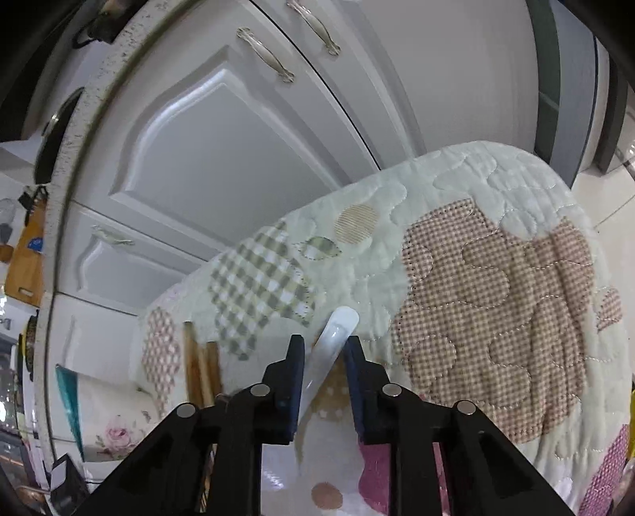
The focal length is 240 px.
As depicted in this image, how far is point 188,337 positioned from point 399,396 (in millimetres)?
210

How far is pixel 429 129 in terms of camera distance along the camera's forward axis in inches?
13.78

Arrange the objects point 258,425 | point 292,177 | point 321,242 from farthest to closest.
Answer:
point 292,177 > point 321,242 > point 258,425

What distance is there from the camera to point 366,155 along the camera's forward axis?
39.2 cm

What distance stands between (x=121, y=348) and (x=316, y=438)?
841 mm

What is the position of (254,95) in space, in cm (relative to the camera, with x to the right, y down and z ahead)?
(-8.9, -25.2, 25.1)

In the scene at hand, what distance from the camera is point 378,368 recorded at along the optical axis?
9.4cm

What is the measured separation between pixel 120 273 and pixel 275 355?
607 mm

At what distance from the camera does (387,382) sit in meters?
0.09

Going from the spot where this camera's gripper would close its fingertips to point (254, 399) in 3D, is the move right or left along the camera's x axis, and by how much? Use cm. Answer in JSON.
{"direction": "left", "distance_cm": 2.3}

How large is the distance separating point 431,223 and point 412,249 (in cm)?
1.9

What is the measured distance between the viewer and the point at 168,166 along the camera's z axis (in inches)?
12.06

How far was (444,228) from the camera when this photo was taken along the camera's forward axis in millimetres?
118

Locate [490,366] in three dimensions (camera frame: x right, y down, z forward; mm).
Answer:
(79, 39, 89)

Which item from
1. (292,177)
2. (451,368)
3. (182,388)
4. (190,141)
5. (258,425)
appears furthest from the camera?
(292,177)

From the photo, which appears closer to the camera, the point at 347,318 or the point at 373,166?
the point at 347,318

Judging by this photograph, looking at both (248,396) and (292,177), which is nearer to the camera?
(248,396)

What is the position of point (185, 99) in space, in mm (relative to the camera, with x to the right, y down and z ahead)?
(-181, -245, 221)

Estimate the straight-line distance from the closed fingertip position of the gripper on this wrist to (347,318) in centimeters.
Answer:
2.2

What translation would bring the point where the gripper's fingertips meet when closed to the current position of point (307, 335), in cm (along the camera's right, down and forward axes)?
(-0.9, -0.4, 1.7)

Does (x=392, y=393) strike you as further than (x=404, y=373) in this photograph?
No

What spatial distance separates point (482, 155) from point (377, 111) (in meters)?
0.27

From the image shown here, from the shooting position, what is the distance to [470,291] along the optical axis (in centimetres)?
10.3

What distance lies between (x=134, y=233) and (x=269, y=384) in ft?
1.66

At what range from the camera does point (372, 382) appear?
85mm

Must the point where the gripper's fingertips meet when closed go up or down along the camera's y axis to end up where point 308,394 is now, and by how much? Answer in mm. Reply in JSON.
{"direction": "down", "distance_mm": 29}

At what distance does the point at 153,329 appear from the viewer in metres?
0.27
